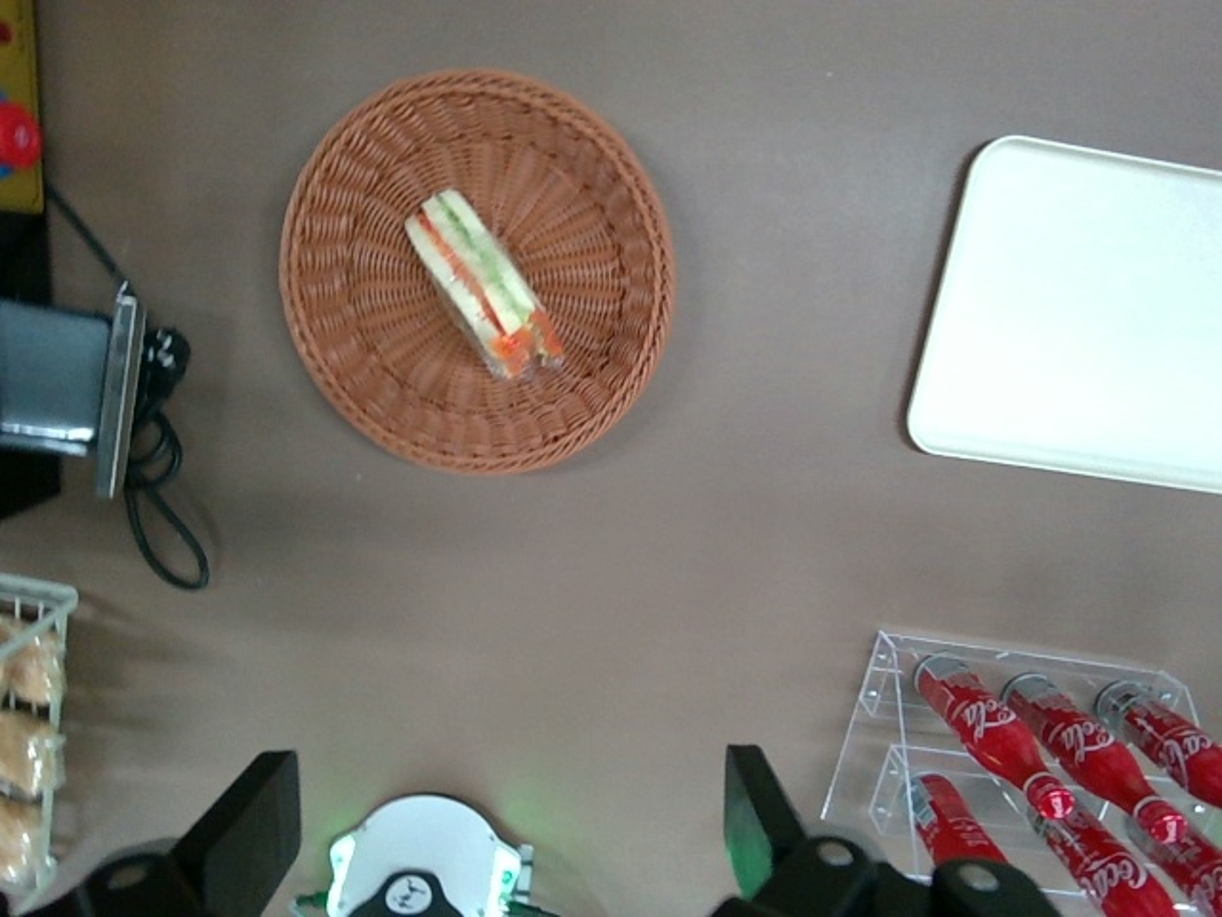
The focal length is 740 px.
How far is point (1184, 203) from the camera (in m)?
0.61
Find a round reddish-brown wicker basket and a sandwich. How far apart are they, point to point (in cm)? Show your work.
Round reddish-brown wicker basket: at (361, 342), depth ~ 58.2 cm
Sandwich: at (484, 283), depth ~ 54.2 cm
Difference in the image plane ~ 11.0 cm
Depth difference = 58.2 - 54.2 = 4.0 cm
Distance = sqrt(difference in the image plane**2 + depth difference**2) = sqrt(11.0**2 + 4.0**2) = 11.7 cm
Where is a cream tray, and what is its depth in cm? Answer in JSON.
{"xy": [1077, 316], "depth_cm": 62.5}
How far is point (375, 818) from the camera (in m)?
0.69
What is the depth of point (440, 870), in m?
0.69
